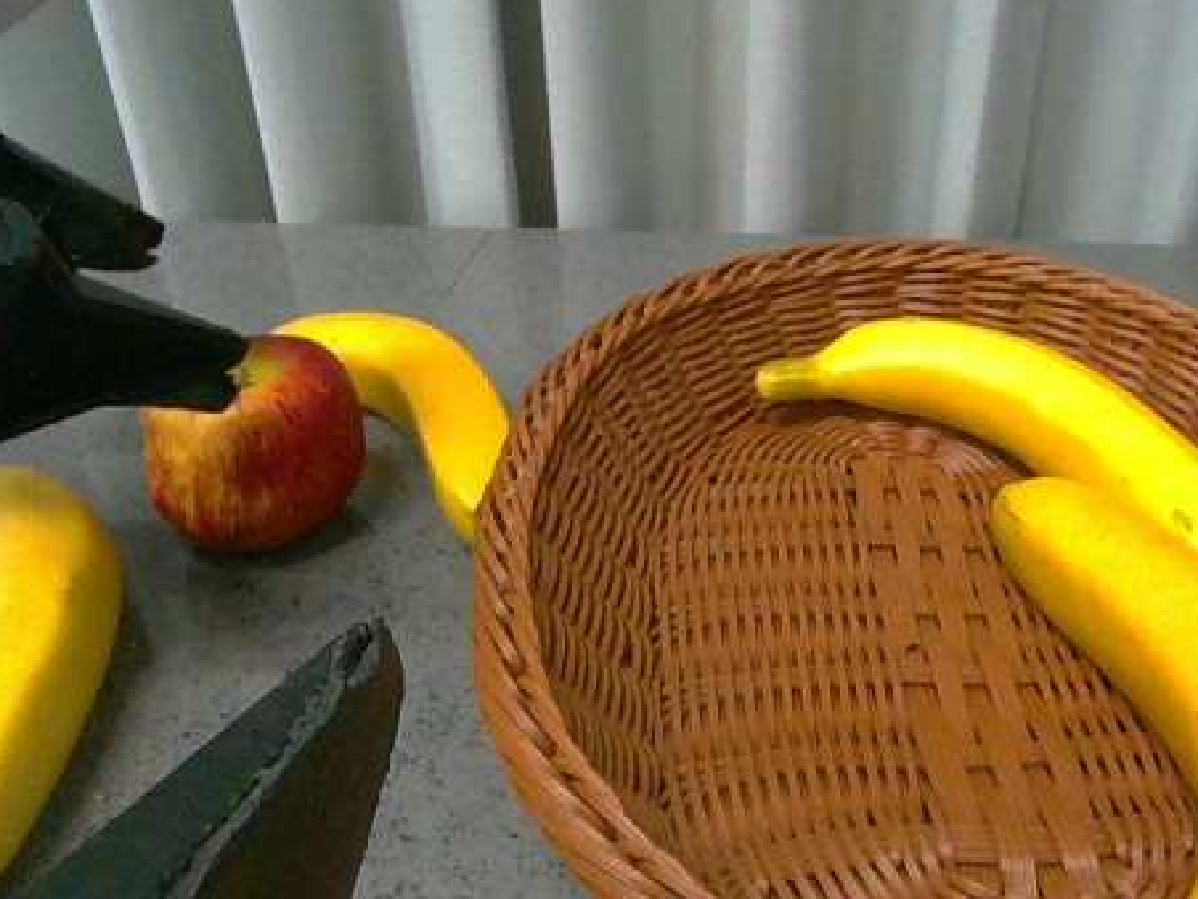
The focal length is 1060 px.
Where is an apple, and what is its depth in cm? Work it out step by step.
Location: (250, 473)
Opposite edges: (162, 513), (353, 388)
Size in the image = sqrt((353 - 162)^2 + (513 - 388)^2) = 228 px
Real size: about 7.3 cm
Depth = focal length * real size / size in the image = 1060 * 7.3 / 228 = 33.9 cm
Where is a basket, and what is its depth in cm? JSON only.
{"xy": [788, 722], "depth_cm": 28.5}
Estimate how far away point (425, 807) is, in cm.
27.1
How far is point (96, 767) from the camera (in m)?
0.283
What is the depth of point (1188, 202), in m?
0.634
